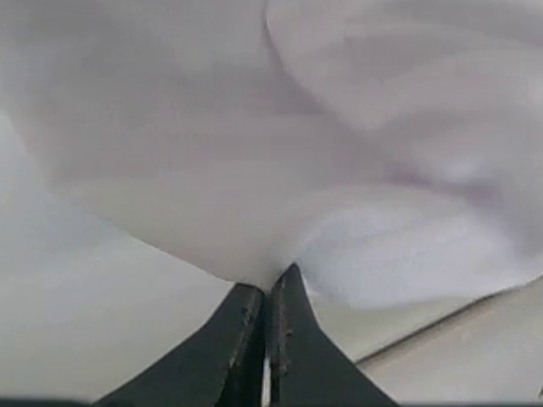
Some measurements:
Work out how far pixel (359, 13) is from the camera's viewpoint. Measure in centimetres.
22.9 centimetres.
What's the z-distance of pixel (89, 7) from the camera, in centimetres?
18.6 centimetres.
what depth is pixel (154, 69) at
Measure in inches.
8.1 inches.
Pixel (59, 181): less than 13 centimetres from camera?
No.
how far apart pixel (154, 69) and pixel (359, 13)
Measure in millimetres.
72 millimetres.
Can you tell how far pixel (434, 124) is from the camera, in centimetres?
20.3 centimetres.
